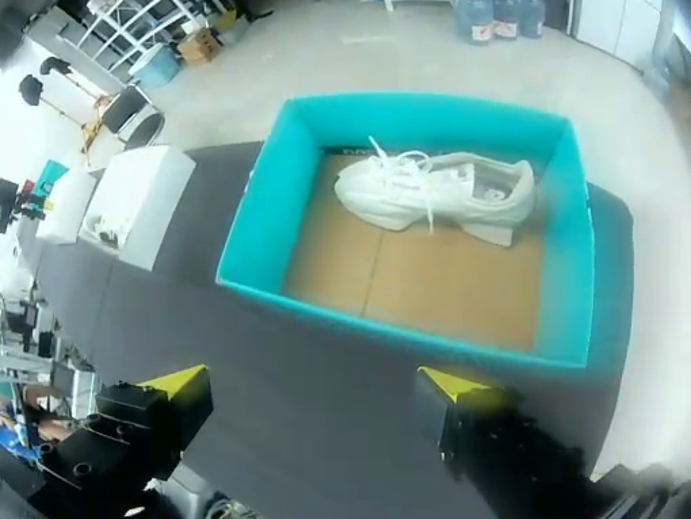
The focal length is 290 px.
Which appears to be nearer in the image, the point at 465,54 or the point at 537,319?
the point at 537,319

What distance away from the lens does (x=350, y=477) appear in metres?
0.34

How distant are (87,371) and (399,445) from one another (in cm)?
224.2

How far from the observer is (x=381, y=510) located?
0.31 metres

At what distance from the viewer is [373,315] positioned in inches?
15.73

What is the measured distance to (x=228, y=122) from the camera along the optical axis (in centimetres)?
184.1

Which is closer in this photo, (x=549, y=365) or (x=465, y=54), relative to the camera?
(x=549, y=365)

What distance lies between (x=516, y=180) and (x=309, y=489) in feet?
1.76

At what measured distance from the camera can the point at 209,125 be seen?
191.5 cm

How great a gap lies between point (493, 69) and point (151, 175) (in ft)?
6.37

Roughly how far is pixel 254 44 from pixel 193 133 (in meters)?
1.25

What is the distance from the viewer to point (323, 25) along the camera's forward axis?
199.0cm

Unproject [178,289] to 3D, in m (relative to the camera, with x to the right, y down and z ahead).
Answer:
(-0.350, 0.062, 0.526)

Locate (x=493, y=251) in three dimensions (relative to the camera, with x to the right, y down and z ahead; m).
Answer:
(0.216, -0.013, 0.375)

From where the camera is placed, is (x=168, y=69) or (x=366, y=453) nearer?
(x=366, y=453)

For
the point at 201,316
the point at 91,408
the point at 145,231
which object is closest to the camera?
the point at 201,316

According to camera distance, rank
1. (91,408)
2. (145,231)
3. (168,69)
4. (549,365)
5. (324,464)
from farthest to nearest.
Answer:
(168,69) → (91,408) → (145,231) → (324,464) → (549,365)

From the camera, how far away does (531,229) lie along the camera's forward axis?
1.194 ft

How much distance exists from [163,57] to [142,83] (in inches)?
19.14

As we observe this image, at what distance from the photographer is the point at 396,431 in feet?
1.14

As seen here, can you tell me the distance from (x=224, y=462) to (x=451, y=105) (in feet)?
2.19

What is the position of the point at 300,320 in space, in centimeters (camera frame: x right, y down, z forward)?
(-7.0, 9.5, 43.4)

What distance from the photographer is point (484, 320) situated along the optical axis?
0.35 metres
